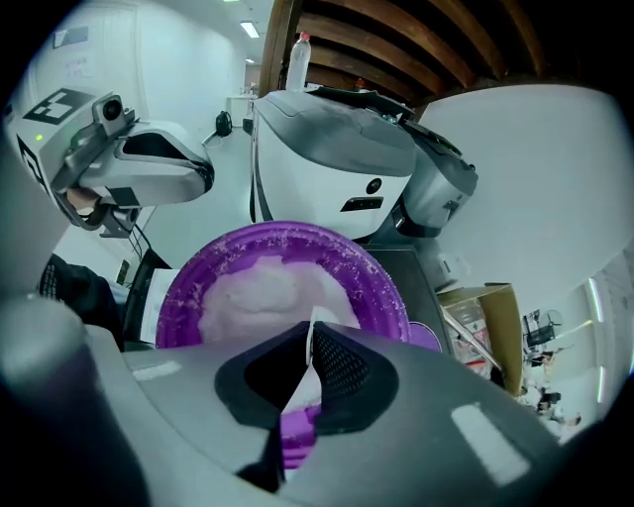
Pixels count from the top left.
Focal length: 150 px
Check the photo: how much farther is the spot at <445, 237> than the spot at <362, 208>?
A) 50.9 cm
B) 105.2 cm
A
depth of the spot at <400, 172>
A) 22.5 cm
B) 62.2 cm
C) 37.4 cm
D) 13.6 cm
C
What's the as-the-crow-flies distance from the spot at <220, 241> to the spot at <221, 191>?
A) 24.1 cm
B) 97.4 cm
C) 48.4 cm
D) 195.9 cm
D
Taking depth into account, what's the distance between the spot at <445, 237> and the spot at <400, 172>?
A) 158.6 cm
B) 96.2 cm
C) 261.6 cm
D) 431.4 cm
B
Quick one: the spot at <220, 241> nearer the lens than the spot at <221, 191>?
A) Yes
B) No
A
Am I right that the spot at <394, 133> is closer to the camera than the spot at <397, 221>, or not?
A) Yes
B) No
A
